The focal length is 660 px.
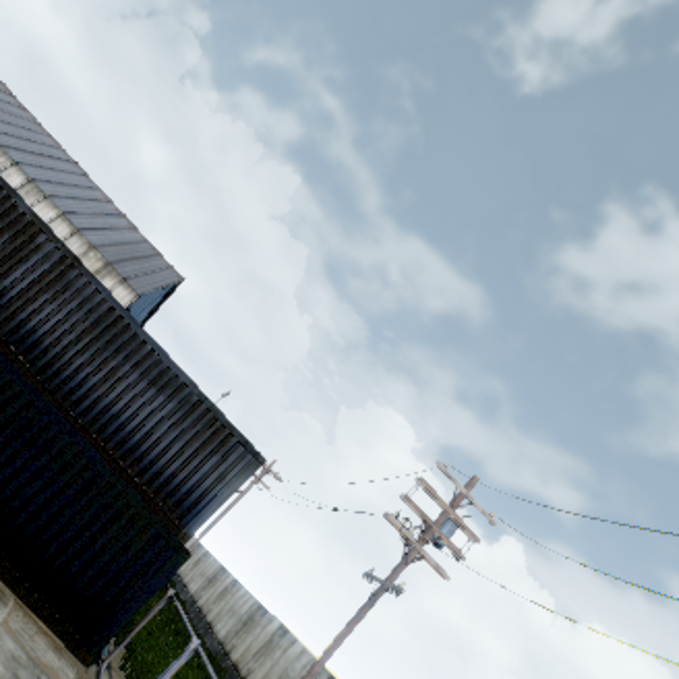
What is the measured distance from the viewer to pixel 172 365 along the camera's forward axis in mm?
16713

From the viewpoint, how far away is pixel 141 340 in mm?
16531

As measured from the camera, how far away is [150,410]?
643 inches

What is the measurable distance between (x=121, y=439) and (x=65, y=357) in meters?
2.51

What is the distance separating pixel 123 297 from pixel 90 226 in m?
6.28

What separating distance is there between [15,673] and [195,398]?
8.33m

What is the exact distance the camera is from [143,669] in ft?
52.8

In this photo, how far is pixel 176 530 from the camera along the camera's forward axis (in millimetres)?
16143

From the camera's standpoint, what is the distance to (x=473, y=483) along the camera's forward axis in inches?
726

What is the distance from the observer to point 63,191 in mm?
43645

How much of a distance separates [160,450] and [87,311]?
3.99 m

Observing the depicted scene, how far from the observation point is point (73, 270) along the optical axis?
16.2 metres

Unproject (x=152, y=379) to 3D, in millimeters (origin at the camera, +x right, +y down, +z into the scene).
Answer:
(-4950, 1044, 16495)

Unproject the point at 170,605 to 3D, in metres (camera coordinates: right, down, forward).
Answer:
(-9.19, 14.08, 33.88)

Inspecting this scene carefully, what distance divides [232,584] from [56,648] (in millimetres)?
29374

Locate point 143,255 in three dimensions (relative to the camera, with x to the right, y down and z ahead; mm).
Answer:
(-15315, -6384, 48958)

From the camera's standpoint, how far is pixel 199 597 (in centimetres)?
4251

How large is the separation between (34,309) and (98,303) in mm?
1581
